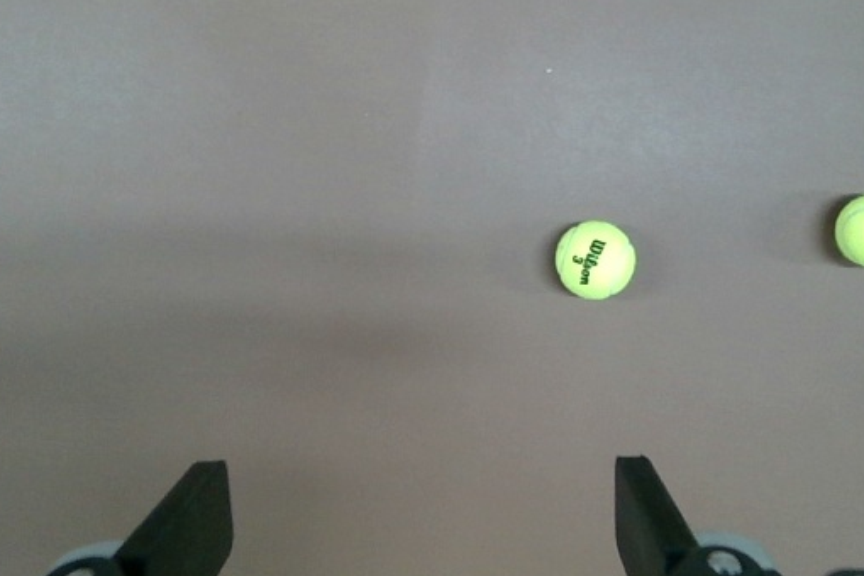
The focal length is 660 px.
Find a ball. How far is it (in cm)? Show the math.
Position in the image: (595, 254)
Endpoints: (556, 260), (634, 260)
Apparent size = 634 - 556 = 78 px
Physical size ≈ 6.6 cm
Distance = focal length × physical size / apparent size = 660 × 6.6 / 78 = 55.8 cm
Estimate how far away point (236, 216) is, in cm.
61.6
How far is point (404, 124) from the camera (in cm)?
60.1
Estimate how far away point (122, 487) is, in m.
0.647
